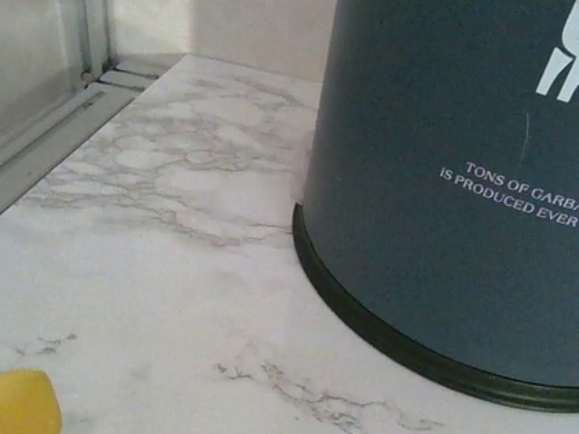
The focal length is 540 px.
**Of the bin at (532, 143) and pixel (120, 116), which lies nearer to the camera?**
the bin at (532, 143)

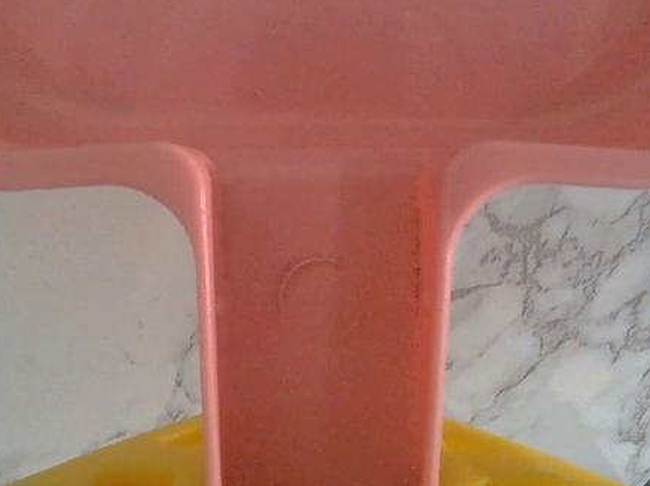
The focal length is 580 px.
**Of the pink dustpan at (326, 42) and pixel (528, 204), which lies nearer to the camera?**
the pink dustpan at (326, 42)

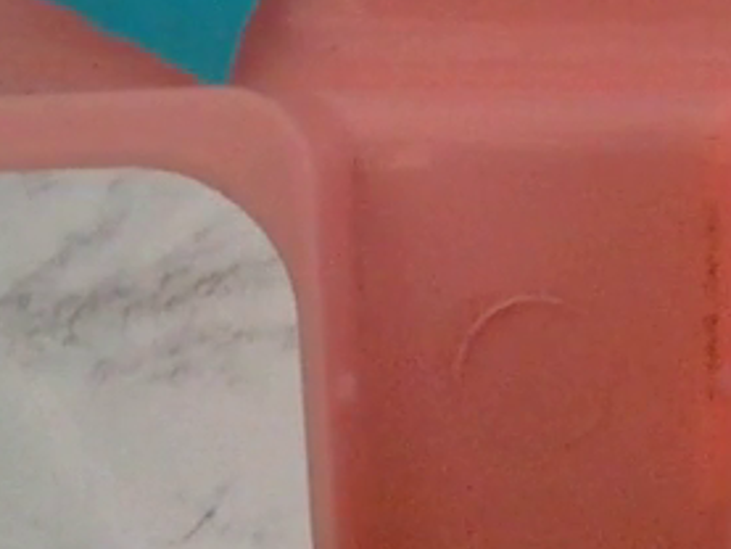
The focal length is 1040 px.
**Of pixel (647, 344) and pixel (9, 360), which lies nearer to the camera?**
pixel (647, 344)

